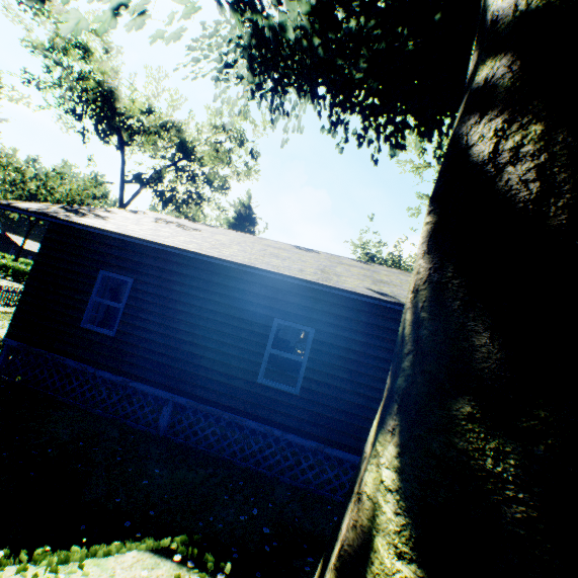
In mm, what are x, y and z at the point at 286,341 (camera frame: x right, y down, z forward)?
(-137, 2873, 17901)

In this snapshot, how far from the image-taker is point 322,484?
8.09 m

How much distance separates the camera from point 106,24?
6770mm

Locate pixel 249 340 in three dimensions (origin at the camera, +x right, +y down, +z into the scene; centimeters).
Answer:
(-99, 128, 806)

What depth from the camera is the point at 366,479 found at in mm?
1620

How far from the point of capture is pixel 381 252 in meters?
49.1

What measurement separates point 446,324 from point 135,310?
8464mm

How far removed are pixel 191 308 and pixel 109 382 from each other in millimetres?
2861

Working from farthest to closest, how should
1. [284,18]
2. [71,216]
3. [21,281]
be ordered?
[21,281], [71,216], [284,18]

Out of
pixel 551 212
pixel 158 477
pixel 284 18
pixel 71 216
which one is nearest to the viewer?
pixel 551 212

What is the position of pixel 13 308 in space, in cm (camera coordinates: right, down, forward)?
(-1706, 119, 1949)

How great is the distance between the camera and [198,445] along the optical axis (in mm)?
7912

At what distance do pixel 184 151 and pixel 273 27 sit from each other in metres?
21.5

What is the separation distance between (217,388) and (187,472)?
184 cm

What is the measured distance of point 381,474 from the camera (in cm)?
152

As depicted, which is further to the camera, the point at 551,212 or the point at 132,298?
the point at 132,298

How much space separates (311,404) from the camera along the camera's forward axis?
7735 mm

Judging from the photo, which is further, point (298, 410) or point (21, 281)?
point (21, 281)

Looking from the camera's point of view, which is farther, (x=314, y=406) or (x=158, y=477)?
(x=314, y=406)

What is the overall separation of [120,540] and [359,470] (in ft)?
13.5

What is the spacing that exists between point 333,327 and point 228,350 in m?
2.66

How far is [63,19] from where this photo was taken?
6078mm

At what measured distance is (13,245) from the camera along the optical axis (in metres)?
68.7
